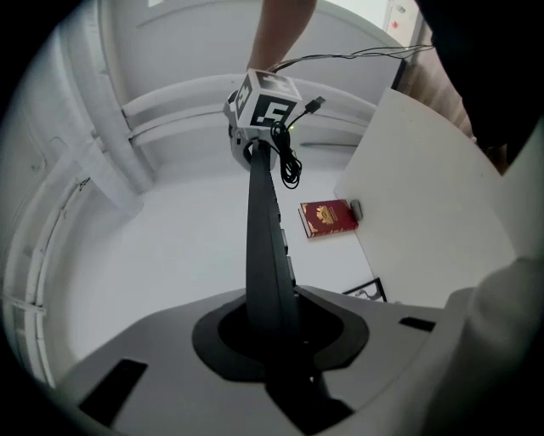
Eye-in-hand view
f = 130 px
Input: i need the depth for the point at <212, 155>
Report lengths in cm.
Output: 94.1
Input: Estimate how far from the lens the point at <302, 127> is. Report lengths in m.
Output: 0.885
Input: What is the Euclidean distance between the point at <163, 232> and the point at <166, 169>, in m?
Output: 0.620
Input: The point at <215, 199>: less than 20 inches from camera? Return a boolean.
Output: false
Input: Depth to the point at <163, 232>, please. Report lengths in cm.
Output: 57.1
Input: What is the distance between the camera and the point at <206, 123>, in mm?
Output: 595
